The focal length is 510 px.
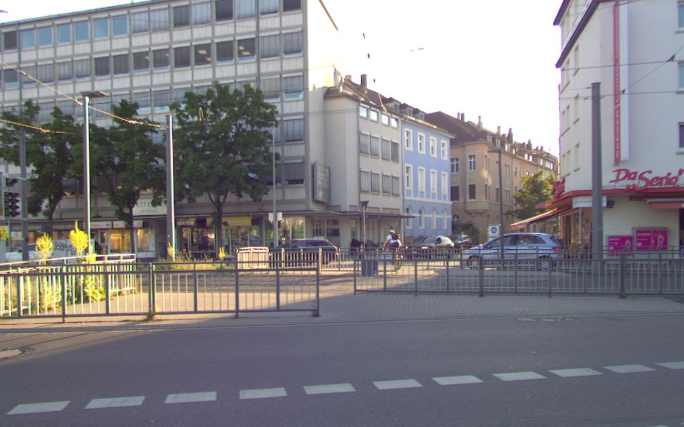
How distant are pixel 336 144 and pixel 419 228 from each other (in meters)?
15.4

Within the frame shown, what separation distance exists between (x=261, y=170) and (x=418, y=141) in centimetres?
2437

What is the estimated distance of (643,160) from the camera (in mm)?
25995

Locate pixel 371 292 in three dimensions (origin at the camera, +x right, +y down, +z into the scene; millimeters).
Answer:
(686, 1833, 12134)

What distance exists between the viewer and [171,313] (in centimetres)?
864

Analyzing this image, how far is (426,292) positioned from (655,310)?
182 inches

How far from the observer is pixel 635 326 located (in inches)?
305

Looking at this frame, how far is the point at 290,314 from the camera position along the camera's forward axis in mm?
8731

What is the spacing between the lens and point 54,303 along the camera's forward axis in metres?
9.60

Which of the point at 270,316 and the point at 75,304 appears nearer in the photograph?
the point at 270,316

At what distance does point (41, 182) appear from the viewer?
3637 centimetres

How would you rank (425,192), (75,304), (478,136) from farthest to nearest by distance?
(478,136) > (425,192) > (75,304)

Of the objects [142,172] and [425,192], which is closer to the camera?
[142,172]

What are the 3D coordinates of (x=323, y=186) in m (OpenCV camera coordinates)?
(-1.51, -2.06, 41.44)

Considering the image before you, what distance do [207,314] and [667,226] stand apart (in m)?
24.7

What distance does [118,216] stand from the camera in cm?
3476

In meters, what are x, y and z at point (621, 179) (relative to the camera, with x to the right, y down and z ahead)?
(13.67, -1.63, 26.12)

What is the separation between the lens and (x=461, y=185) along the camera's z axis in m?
66.6

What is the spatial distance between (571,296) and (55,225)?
3998cm

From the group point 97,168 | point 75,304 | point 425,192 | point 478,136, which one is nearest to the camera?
point 75,304

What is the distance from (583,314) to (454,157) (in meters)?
60.1

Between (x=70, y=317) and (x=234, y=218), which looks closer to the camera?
(x=70, y=317)

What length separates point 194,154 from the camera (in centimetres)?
3143
